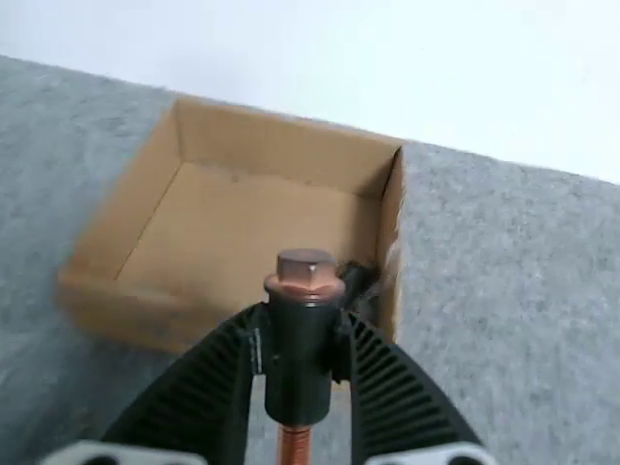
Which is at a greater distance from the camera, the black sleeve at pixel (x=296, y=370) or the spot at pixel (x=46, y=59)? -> The spot at pixel (x=46, y=59) is further away.
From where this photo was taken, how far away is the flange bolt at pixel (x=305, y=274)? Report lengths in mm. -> Close to 114 millimetres.
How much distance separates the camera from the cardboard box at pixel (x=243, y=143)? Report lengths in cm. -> That's 32.0 centimetres.
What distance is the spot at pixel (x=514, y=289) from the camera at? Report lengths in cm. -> Around 29.0 centimetres.
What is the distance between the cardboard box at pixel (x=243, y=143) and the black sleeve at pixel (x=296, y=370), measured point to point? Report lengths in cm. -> About 23.0 centimetres.
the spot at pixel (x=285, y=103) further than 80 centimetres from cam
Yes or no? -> no
